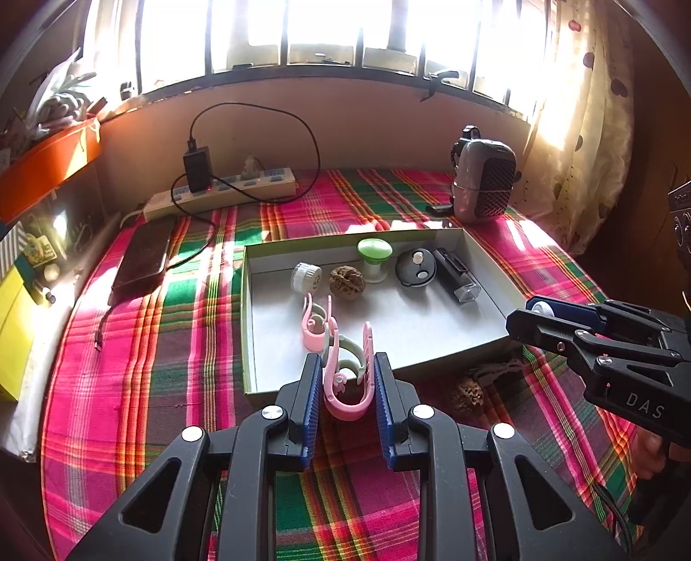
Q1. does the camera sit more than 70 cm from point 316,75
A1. No.

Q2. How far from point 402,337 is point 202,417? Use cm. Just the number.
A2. 16.6

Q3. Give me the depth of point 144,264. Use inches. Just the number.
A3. 9.5

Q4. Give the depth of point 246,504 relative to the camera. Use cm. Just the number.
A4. 4.2

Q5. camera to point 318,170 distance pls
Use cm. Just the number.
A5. 47.7

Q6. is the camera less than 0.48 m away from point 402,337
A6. Yes.

